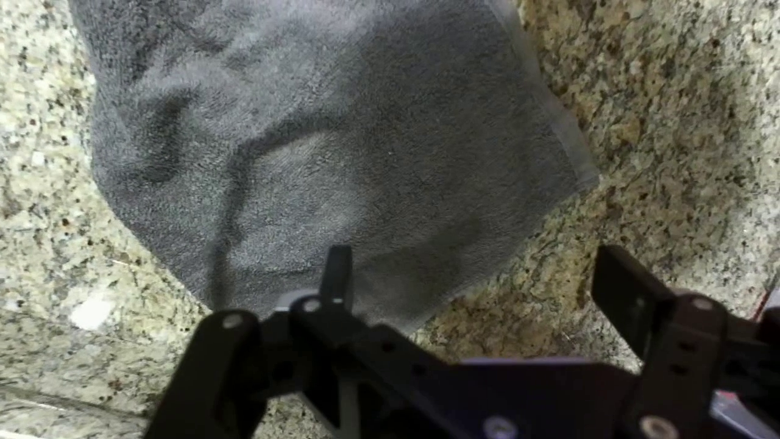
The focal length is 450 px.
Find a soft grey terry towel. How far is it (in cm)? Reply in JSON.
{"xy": [312, 124], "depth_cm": 30.2}
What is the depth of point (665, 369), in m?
0.085
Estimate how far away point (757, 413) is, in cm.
11.3
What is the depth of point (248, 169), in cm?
31.2
